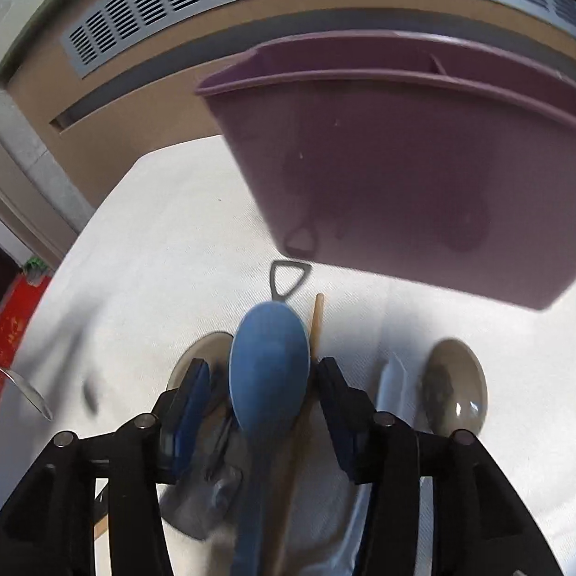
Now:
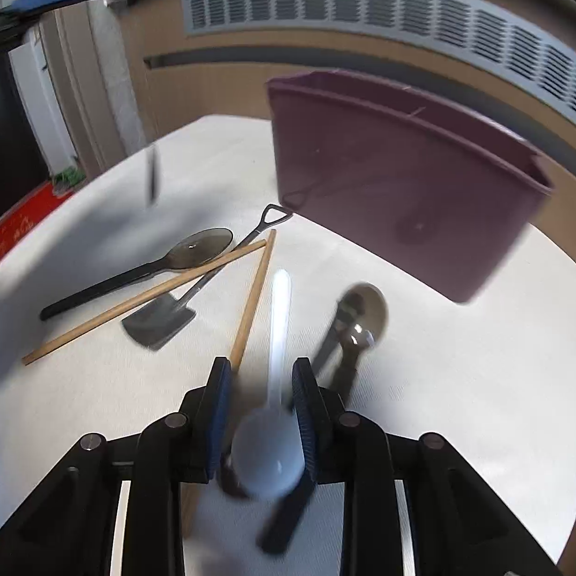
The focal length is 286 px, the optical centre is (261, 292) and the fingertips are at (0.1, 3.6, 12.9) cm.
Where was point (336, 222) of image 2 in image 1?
[366, 257]
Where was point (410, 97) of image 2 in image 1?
[416, 45]
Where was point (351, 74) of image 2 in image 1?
[312, 37]
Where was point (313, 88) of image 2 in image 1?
[265, 75]
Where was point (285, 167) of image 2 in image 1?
[270, 198]
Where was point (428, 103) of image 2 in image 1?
[441, 48]
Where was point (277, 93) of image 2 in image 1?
[218, 99]
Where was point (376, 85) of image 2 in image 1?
[358, 41]
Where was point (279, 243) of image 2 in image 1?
[326, 316]
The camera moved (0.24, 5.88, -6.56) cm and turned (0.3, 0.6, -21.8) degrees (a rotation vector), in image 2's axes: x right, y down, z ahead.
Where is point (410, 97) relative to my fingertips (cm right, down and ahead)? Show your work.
In image 1: (416, 45)
Lens distortion: too large to triangulate
Estimated depth ≈ 15.2 cm
Right of the camera ≈ 11.0 cm
Down from the camera ≈ -14.4 cm
Offset = (right, down, depth) - fingertips = (11.0, -14.4, 15.2) - (0.1, 3.6, 12.9) = (10.9, -18.0, 2.3) cm
Between the fingers? no
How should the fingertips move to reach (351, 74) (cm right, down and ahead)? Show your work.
In image 1: (312, 37)
Lens distortion: too large to triangulate
Estimated depth ≈ 17.0 cm
Right of the camera ≈ 7.2 cm
Down from the camera ≈ -17.4 cm
Offset = (right, down, depth) - fingertips = (7.2, -17.4, 17.0) - (0.1, 3.6, 12.9) = (7.1, -21.0, 4.1) cm
Between the fingers? no
